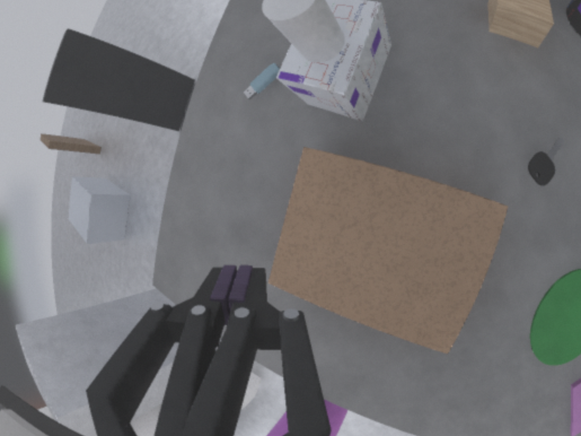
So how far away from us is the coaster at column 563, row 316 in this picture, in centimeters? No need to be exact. 14 cm.
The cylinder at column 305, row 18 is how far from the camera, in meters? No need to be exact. 0.12 m.
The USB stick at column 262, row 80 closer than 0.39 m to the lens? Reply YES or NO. YES.
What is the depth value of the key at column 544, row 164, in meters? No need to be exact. 0.15 m.
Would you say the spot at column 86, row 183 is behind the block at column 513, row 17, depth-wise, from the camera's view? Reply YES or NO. YES.
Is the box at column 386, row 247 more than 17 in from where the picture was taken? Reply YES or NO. NO.
